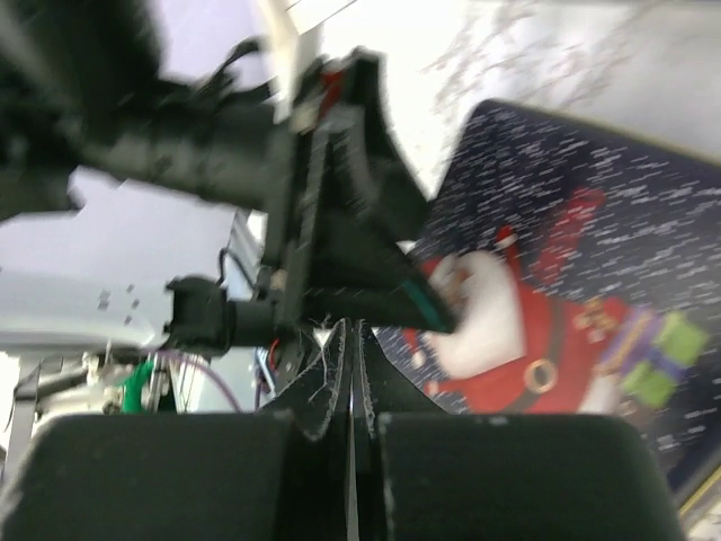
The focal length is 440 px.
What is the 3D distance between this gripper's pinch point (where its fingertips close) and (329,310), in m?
0.063

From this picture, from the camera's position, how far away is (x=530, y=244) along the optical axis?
0.187 metres

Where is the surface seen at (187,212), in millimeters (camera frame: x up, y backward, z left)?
(106, -785, 305)

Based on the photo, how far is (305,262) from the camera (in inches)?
7.21

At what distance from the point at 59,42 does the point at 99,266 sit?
708 mm

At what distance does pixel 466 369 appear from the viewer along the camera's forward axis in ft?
0.695

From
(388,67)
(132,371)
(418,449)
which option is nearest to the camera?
(418,449)

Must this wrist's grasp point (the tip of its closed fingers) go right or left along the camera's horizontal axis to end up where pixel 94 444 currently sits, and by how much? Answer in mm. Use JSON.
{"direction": "left", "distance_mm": 18}

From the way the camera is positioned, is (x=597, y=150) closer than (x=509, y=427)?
No

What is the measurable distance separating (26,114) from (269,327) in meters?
0.391

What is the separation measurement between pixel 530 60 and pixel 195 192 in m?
0.220

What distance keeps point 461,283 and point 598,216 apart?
2.96 inches

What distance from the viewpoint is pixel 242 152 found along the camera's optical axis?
19.5 centimetres

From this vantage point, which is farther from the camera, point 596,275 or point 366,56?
point 366,56

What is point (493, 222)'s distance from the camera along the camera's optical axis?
0.677ft

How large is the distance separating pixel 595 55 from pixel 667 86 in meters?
0.047

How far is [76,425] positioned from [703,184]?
170 millimetres

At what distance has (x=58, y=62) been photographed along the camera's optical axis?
0.499 ft

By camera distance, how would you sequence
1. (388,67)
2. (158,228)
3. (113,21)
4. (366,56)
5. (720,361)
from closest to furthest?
(720,361) → (113,21) → (366,56) → (388,67) → (158,228)

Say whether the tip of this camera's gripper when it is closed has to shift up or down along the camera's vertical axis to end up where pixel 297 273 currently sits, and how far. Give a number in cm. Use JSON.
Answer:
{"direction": "up", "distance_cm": 2.0}

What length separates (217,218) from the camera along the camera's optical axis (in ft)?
2.678

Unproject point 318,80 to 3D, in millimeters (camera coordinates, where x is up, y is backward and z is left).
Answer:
(86, -197, 18)

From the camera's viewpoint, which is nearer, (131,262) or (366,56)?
(366,56)

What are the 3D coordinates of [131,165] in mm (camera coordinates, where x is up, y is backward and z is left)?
(49, -201, 104)

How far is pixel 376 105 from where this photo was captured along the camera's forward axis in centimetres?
24.0

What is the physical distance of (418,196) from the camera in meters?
0.266

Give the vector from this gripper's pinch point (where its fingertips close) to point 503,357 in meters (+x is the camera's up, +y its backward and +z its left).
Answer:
(-0.017, -0.045, -0.066)
